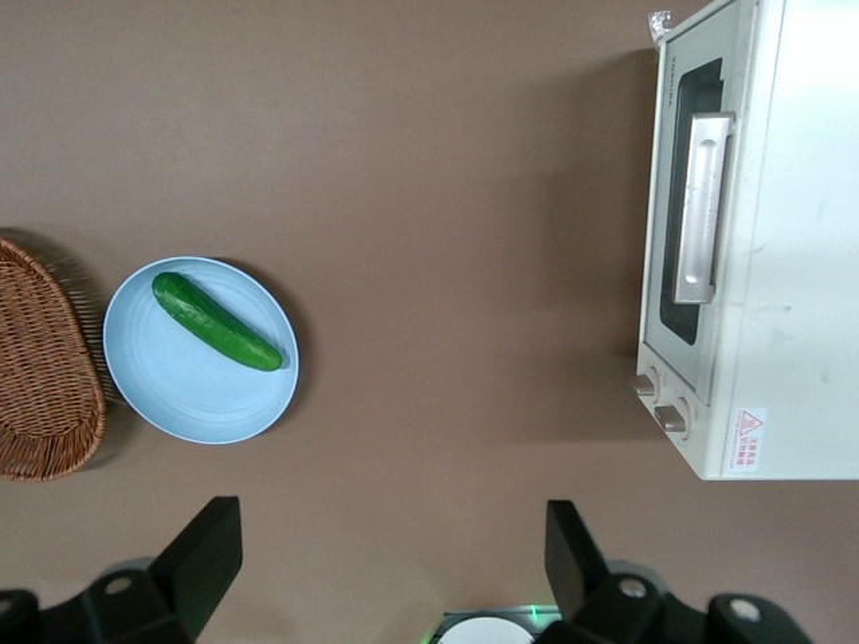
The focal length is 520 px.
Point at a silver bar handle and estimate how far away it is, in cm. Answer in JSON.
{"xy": [712, 128], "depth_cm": 34.7}
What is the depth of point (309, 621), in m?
0.718
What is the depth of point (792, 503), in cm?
63.5
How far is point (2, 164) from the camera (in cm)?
55.7
